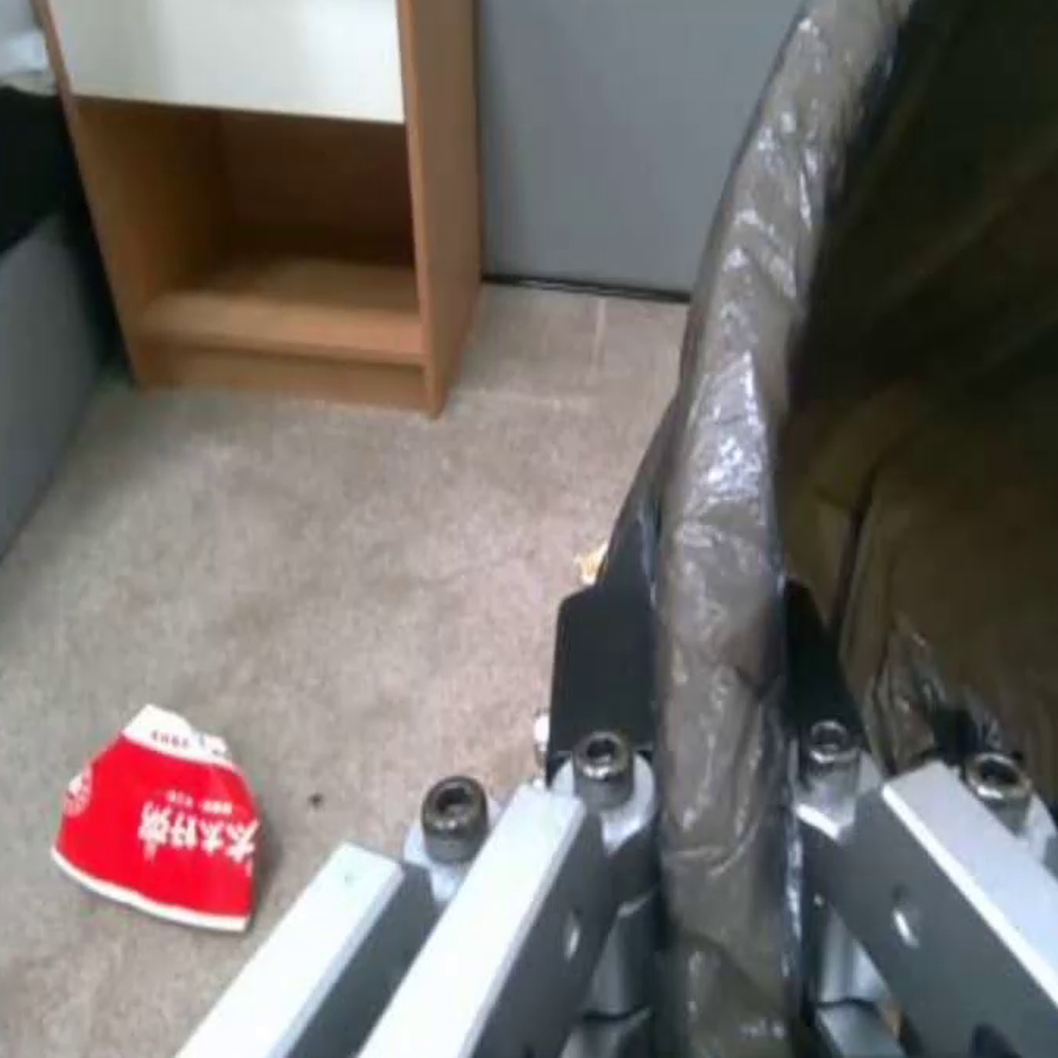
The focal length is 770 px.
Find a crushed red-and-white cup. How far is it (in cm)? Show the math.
Pixel: (155, 837)
Opposite edges: (69, 782), (255, 844)
Size in the image = sqrt((255 - 69)^2 + (844 - 782)^2) = 196 px
Actual size: about 15.1 cm
Depth = focal length * actual size / size in the image = 770 * 15.1 / 196 = 59.3 cm
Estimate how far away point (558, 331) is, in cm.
115.0
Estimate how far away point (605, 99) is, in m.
1.087
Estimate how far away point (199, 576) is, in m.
0.789
